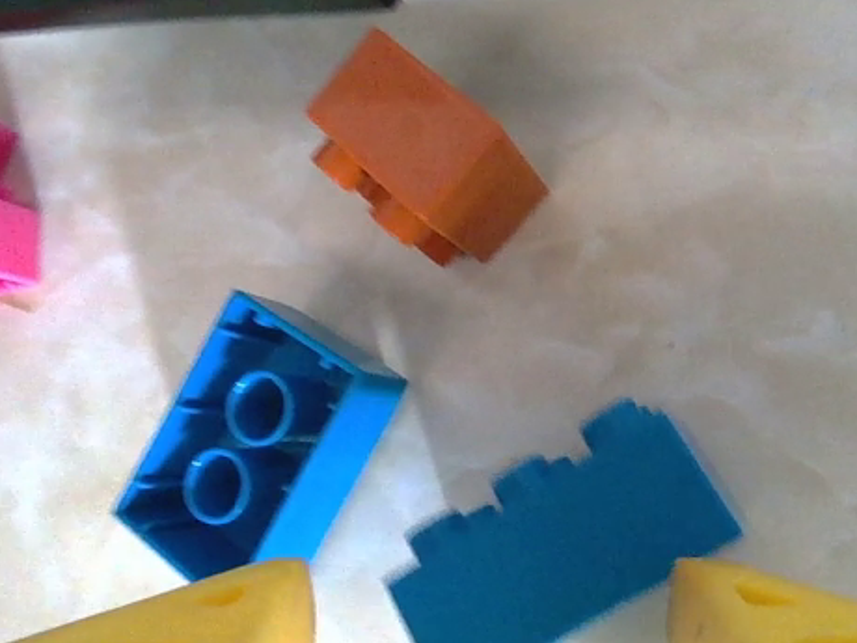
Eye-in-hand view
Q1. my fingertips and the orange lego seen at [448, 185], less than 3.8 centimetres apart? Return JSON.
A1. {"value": false}

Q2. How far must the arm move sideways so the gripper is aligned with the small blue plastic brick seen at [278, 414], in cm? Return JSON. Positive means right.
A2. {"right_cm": -3.8}

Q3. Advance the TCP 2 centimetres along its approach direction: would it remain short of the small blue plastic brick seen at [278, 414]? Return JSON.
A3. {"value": true}

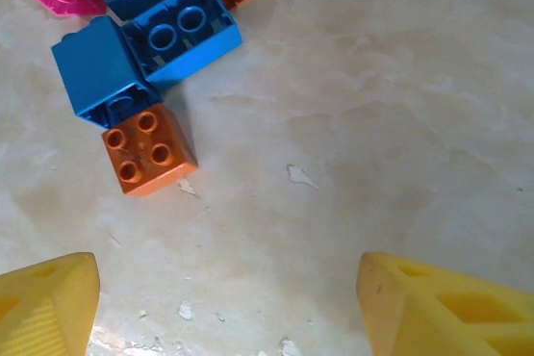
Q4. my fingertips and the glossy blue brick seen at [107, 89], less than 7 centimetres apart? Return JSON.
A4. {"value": false}

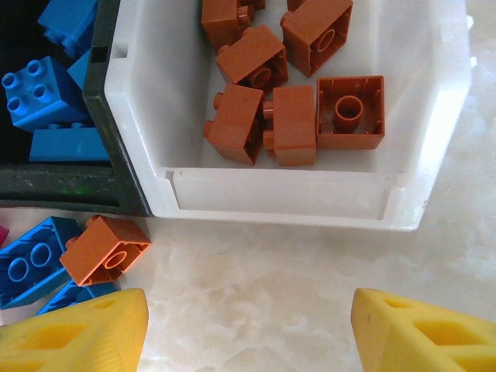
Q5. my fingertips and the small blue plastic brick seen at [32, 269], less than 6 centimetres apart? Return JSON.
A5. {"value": false}

